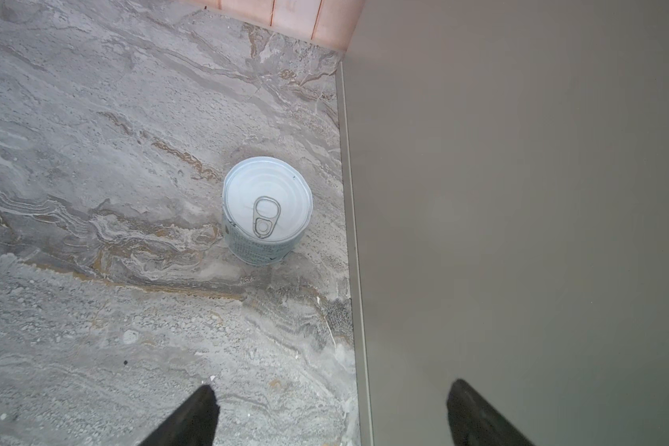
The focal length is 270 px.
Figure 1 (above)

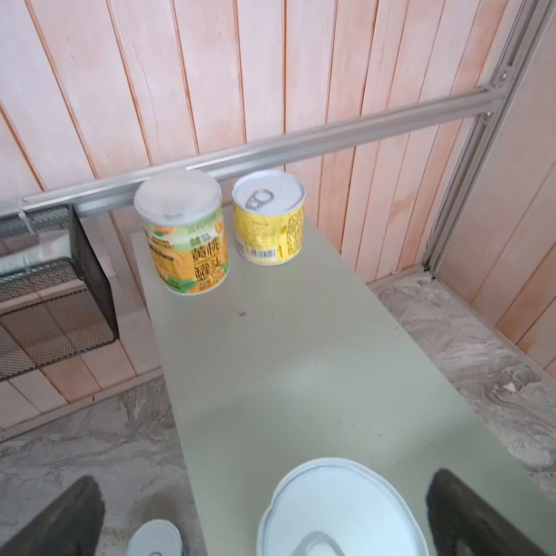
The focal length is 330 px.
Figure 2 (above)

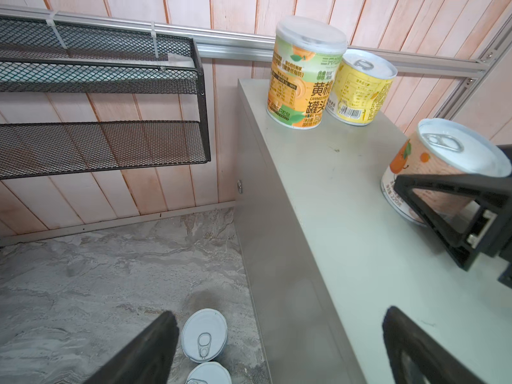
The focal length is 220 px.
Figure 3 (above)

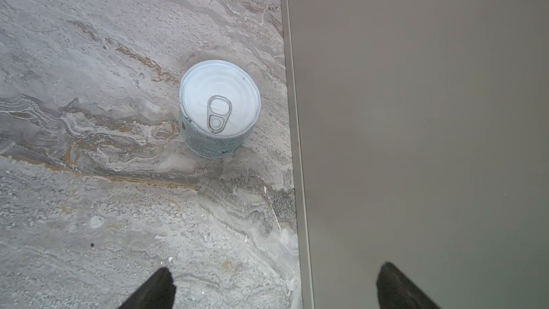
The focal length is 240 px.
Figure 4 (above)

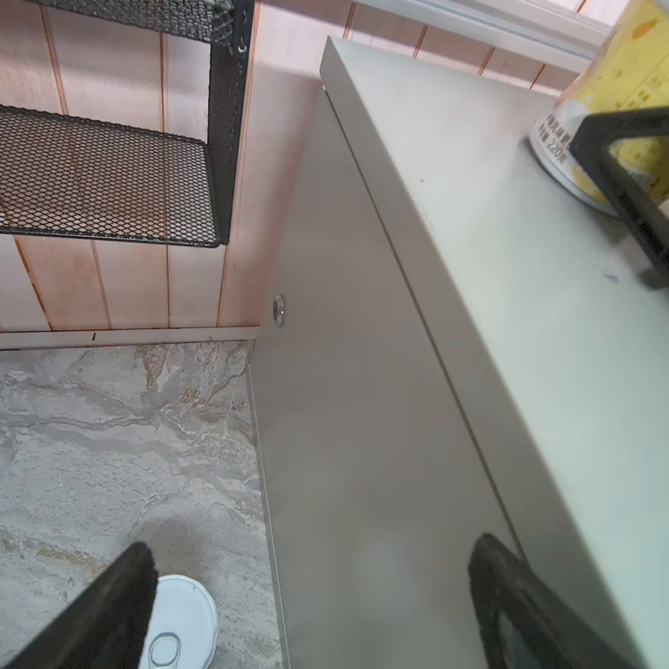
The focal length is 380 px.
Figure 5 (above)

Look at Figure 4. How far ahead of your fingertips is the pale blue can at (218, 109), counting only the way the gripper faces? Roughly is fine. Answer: 14cm
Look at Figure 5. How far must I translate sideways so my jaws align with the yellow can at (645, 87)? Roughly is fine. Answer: Right: 14cm
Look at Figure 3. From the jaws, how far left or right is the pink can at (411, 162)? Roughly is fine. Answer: Right: 12cm
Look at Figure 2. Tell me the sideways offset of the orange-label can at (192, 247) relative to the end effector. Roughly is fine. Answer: Left: 6cm
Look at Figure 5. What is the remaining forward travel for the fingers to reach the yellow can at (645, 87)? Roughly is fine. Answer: 12cm
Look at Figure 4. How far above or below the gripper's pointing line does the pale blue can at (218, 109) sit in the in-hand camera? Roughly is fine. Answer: Up: 2cm
